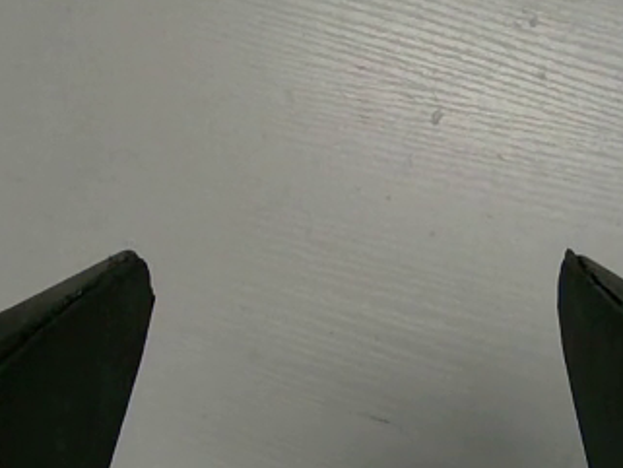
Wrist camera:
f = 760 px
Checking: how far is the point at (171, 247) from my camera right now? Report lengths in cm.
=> 34.7 centimeters
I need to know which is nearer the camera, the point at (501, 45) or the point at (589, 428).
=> the point at (589, 428)
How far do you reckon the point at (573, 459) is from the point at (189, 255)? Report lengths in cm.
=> 18.4 centimeters
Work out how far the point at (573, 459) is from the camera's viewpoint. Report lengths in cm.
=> 30.2 centimeters
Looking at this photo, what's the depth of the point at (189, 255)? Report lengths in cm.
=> 34.5 centimeters
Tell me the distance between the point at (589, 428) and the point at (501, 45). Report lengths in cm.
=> 21.5 centimeters
